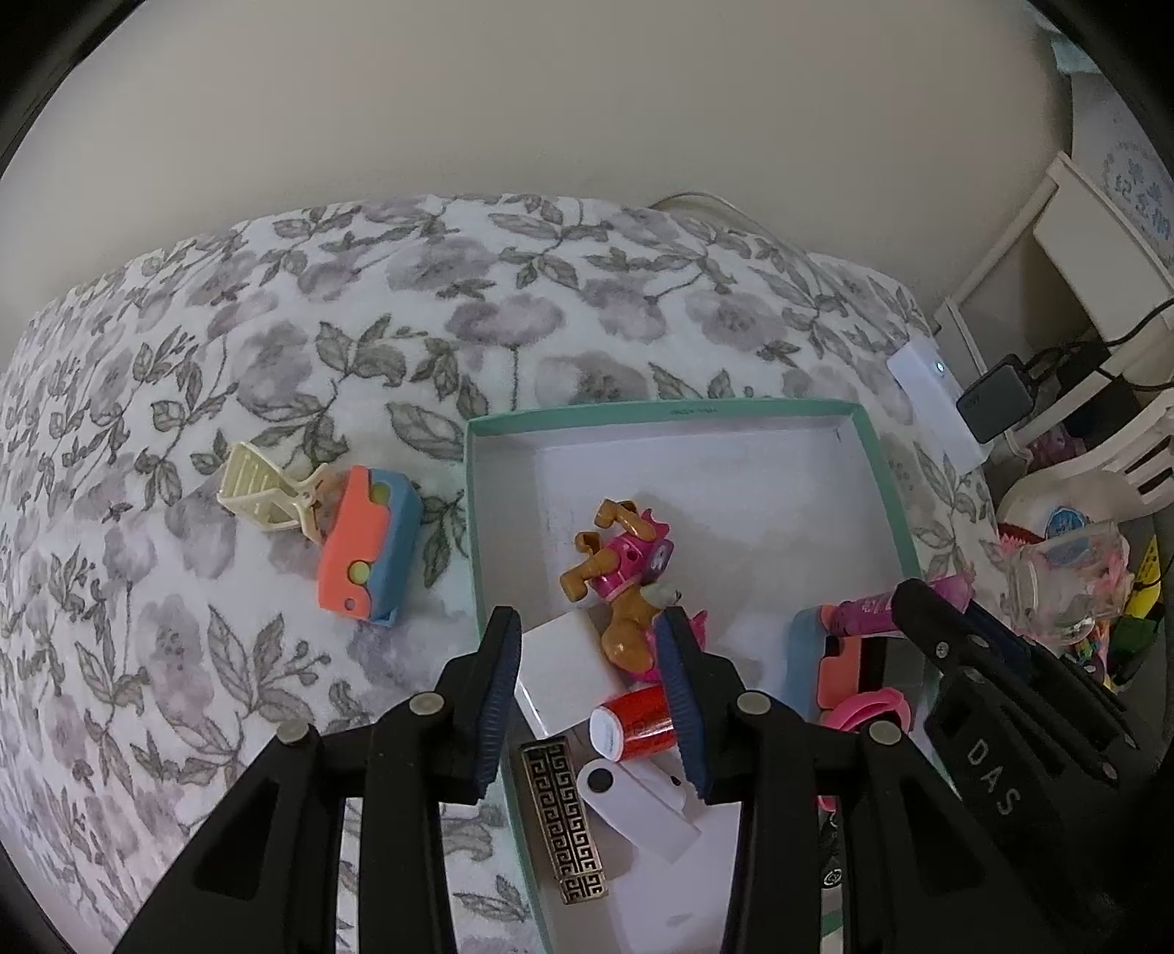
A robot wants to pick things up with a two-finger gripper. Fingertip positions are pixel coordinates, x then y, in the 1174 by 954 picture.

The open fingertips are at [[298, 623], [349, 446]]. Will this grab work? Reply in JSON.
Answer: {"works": true}

